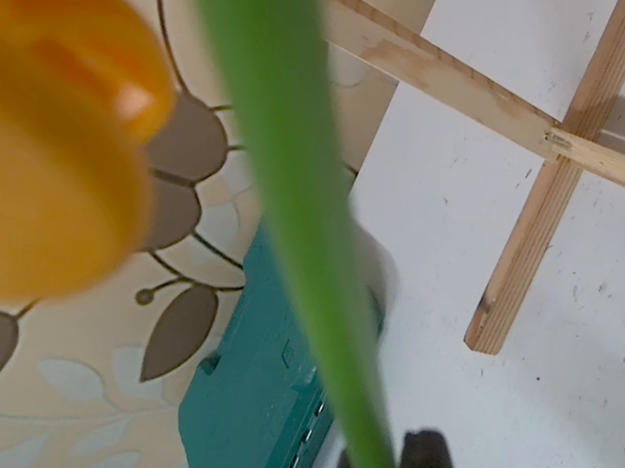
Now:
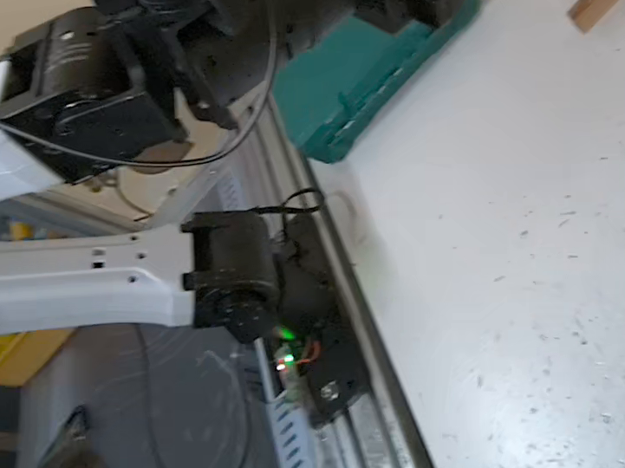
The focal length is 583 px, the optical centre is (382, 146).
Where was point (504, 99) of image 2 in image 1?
out of view
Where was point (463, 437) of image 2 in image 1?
out of view
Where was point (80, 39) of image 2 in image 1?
out of view
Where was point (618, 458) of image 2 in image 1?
out of view
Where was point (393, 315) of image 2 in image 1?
out of view
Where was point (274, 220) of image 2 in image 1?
out of view
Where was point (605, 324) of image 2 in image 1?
out of view
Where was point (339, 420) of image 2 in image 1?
out of view
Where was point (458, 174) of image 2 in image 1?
out of view
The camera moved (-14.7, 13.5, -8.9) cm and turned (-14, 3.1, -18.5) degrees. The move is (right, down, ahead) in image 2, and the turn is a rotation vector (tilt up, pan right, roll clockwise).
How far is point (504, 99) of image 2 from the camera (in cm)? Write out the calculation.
Same point in image 1: out of view, so can't triangulate
Depth ≈ 52.2 cm
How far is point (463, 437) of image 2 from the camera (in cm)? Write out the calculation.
Same point in image 1: out of view, so can't triangulate
Depth ≈ 43.3 cm
